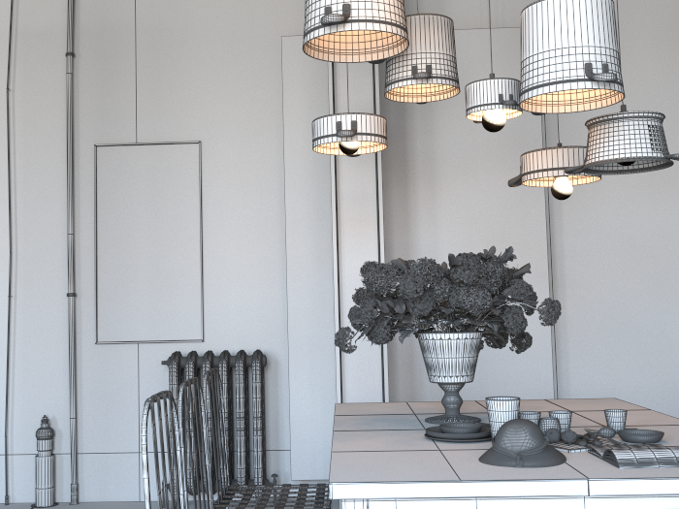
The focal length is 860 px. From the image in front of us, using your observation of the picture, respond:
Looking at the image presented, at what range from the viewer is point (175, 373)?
5.28 m

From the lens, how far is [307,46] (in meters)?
3.42

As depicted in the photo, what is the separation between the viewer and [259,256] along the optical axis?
566cm

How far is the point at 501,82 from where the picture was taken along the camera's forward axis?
10.0 ft

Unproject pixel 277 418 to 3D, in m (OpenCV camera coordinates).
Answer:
(-0.40, 1.07, 5.60)

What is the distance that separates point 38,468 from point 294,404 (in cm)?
170

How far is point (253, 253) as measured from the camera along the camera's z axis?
5.66m

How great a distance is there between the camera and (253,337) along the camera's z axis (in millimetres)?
5629

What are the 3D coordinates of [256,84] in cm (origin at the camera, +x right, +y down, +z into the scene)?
(-56, -114, 574)

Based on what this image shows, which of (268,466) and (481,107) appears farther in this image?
(268,466)

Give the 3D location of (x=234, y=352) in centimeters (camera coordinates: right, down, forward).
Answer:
(-69, 64, 562)

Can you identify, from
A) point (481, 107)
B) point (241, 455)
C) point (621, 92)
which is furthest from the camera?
point (241, 455)

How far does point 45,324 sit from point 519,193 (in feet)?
10.5

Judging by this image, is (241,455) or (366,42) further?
(241,455)

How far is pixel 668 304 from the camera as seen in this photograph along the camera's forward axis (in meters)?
5.63

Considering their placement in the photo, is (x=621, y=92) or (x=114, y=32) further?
(x=114, y=32)

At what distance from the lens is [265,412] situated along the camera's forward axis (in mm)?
5597

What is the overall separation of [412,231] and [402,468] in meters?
3.33

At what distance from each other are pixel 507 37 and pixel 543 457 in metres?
3.86

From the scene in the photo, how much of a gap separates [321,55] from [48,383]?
3.26m

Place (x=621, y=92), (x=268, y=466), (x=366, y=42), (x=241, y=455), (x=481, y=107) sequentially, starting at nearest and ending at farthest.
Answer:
(x=621, y=92)
(x=481, y=107)
(x=366, y=42)
(x=241, y=455)
(x=268, y=466)

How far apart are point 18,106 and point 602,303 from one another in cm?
409

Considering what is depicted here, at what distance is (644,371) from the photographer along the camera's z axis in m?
5.61
